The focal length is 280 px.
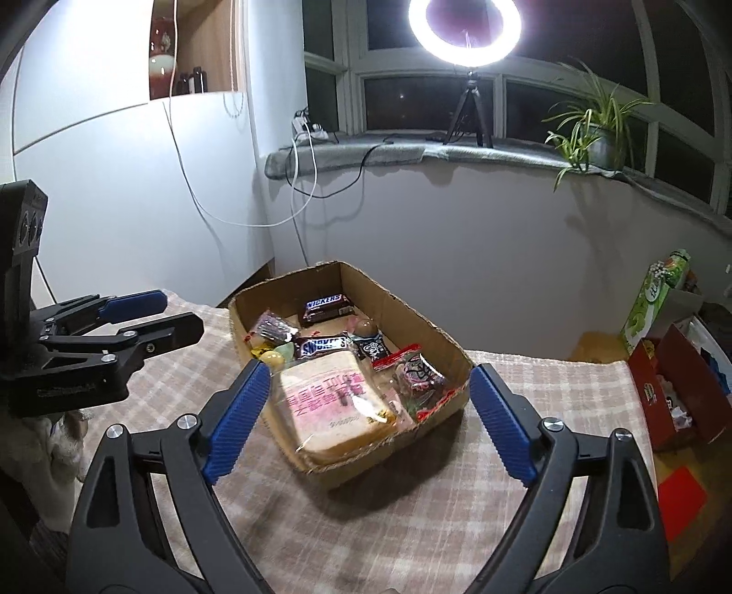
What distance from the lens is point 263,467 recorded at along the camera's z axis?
0.677 ft

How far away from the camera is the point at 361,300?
1.232ft

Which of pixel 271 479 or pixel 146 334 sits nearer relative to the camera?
pixel 146 334

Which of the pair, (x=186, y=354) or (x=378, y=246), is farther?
(x=378, y=246)

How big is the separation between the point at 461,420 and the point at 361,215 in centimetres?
55.5

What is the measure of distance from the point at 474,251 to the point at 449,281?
0.107m

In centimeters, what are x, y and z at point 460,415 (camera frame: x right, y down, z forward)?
(9.1, 12.4, 24.5)

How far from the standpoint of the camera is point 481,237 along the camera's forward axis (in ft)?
2.013

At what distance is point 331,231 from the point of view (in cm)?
74.1

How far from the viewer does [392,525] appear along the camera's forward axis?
0.527 ft

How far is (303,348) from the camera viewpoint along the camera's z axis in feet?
0.956

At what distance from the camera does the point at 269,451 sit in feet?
0.726

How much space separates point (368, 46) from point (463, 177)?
40.62 inches

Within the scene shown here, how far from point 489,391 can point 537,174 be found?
0.586 m

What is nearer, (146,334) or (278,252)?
(146,334)

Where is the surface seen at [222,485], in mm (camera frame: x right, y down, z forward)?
(-133, 179, 184)

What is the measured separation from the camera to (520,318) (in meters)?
0.685
